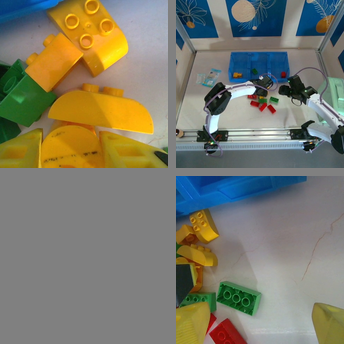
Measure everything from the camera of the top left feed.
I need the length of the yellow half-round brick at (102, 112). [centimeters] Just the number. 5.8
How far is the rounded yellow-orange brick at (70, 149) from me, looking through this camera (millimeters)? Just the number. 77
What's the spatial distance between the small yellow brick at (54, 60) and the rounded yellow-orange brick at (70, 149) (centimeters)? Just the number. 5.1
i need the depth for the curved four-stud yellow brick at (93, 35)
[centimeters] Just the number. 9.1
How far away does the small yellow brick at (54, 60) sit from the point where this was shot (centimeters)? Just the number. 8.1
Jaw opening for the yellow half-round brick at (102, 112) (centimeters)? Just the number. 1.9
